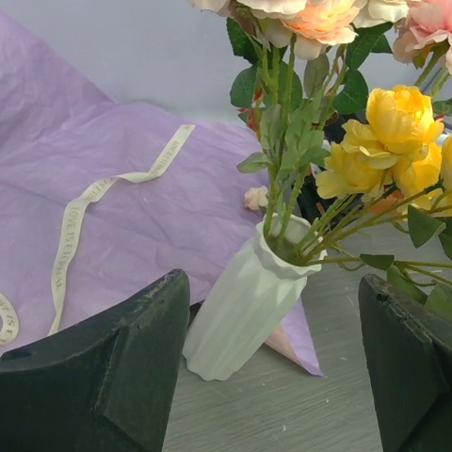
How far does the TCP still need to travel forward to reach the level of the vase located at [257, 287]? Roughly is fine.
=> 12 centimeters
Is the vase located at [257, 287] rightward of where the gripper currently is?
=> No
